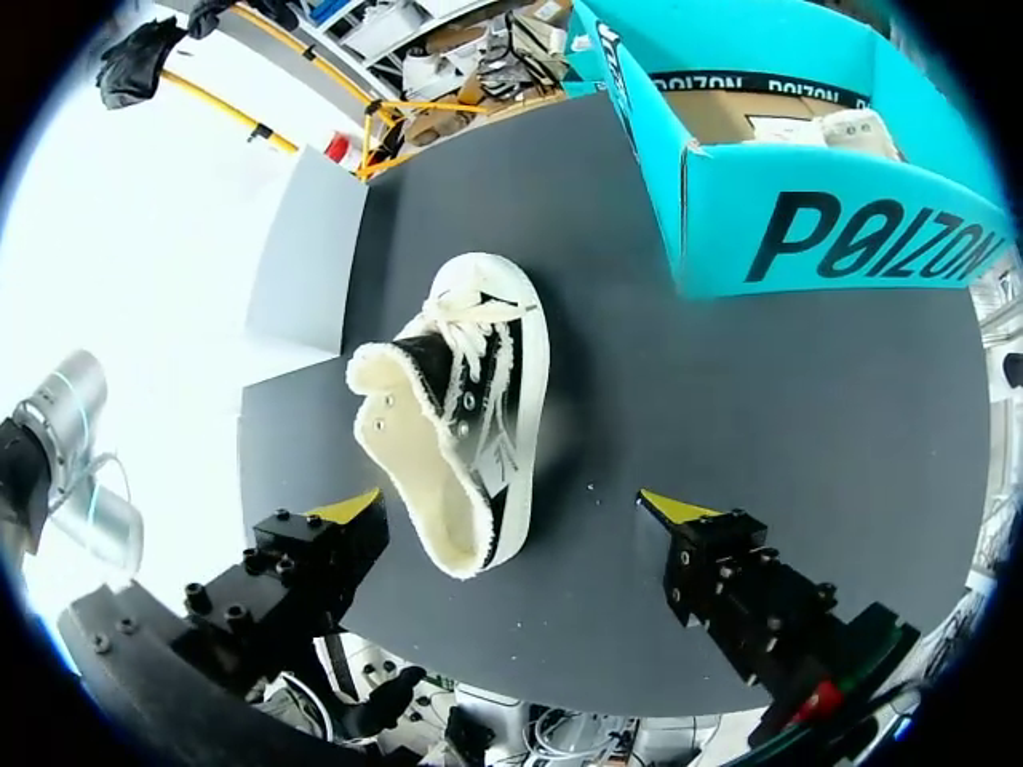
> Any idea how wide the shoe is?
127mm.
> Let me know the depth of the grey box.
336mm.
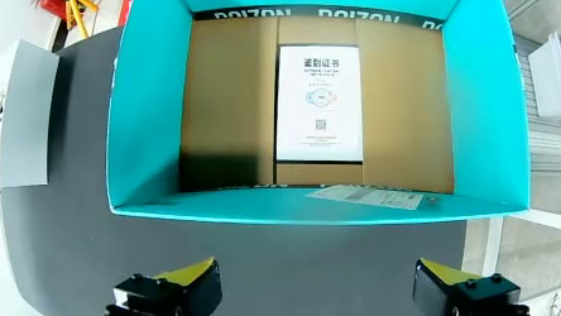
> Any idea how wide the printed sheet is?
112mm.
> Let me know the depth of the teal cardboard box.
268mm.
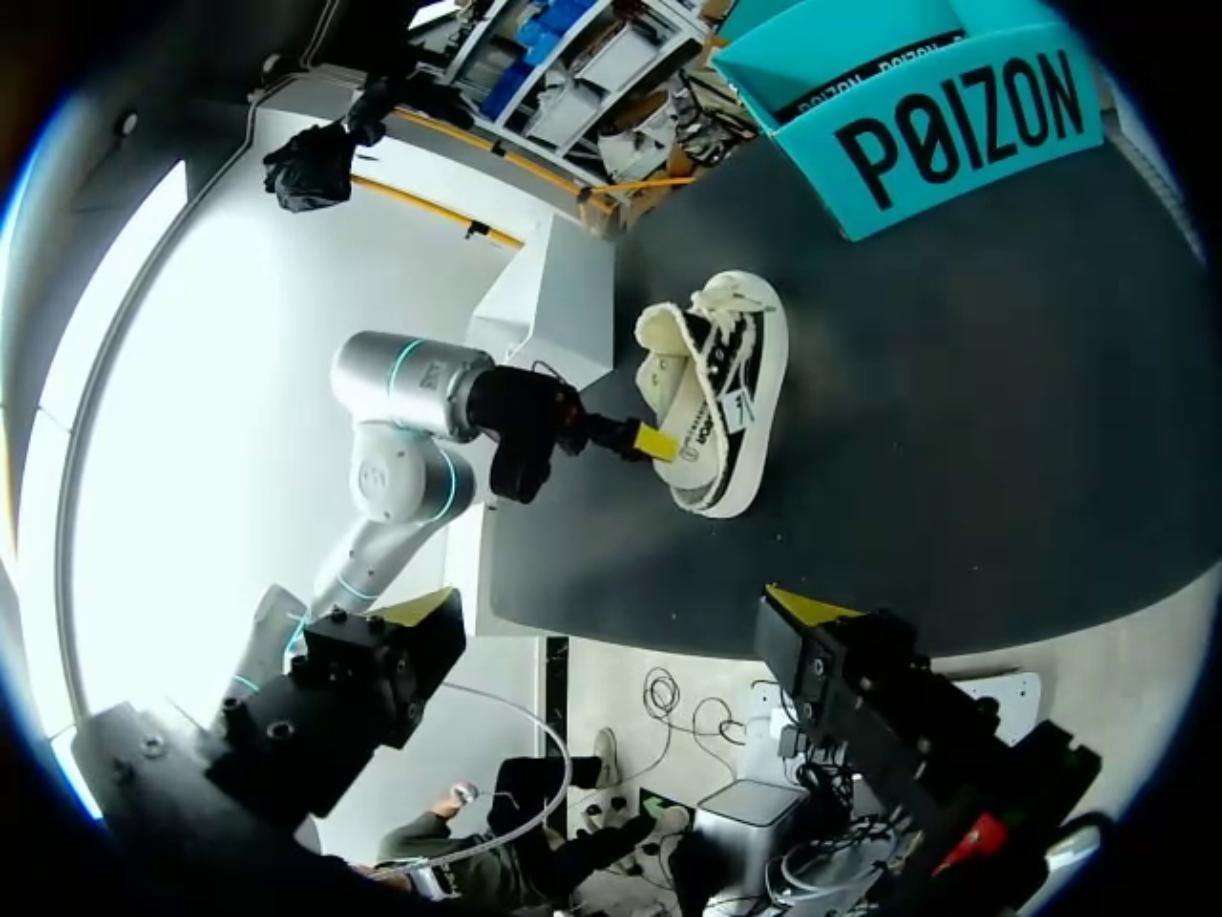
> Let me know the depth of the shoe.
315mm.
